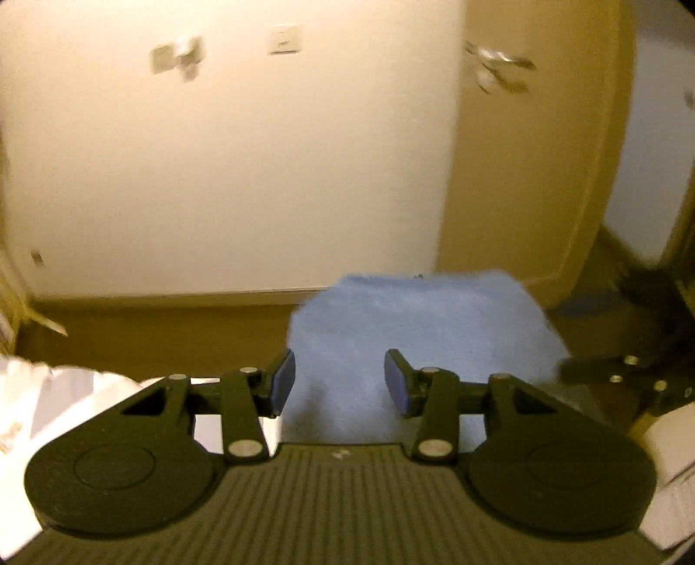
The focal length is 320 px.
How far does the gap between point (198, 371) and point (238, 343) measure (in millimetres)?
198

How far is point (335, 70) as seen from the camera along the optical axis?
85.1 cm

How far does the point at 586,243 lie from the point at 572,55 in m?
0.746

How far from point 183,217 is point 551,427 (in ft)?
4.100

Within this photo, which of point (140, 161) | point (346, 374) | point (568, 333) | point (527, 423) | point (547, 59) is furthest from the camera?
point (568, 333)

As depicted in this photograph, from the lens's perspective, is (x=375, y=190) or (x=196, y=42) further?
(x=375, y=190)

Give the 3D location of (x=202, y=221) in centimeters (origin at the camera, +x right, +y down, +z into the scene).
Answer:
(-52.4, -20.7, 111.7)

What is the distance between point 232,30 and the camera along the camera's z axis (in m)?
0.725

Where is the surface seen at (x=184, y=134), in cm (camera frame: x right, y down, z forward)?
(-52.9, -47.0, 91.2)

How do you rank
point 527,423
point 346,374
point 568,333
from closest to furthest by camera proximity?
point 527,423
point 346,374
point 568,333

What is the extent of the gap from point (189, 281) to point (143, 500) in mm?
1386

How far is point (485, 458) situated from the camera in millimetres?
53

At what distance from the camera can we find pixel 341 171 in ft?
3.483

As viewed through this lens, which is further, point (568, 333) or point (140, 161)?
point (568, 333)

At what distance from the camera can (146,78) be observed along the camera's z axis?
0.764 metres

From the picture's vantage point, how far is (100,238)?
1091mm

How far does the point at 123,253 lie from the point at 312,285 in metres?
0.844

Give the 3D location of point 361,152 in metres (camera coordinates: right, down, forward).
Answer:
(0.059, -0.411, 1.025)

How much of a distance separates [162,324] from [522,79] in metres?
1.591

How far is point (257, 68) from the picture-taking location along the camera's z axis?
2.684ft

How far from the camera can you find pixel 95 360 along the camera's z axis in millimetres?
1078

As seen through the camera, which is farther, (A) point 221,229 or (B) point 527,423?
(A) point 221,229

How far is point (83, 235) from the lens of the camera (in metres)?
1.068
